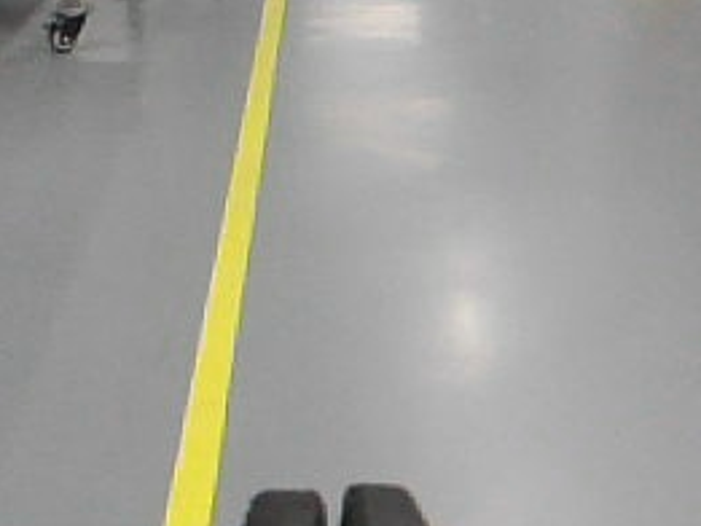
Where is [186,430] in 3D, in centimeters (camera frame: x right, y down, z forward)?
(-22.4, 23.0, 181.8)

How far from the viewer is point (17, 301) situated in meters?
2.124

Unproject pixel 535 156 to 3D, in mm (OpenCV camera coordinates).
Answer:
(383, -220, 2742)

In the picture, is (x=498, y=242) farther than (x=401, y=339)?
Yes

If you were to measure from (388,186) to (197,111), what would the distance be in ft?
1.826

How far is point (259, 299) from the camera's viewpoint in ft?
7.077

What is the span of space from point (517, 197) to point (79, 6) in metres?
1.338

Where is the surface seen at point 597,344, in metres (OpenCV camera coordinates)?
(0.383, 0.127, 2.058)

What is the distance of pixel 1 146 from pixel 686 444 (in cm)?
155.1

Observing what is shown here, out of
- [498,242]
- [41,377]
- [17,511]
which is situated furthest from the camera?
[498,242]

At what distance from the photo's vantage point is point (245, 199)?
250.1 cm

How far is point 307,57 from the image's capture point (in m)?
3.278

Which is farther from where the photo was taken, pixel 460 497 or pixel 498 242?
pixel 498 242

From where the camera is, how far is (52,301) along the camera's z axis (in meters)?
2.127

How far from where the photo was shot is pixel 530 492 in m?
1.716

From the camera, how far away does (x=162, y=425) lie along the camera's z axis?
1.829m

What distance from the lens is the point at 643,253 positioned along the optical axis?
2349mm

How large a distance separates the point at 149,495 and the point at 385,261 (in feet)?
2.465

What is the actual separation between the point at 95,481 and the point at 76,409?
0.177 m

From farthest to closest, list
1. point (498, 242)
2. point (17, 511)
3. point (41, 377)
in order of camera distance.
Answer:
point (498, 242)
point (41, 377)
point (17, 511)

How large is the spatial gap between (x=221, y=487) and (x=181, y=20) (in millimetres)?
2064

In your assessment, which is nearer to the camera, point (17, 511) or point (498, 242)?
point (17, 511)

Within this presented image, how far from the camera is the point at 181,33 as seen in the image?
3.427m
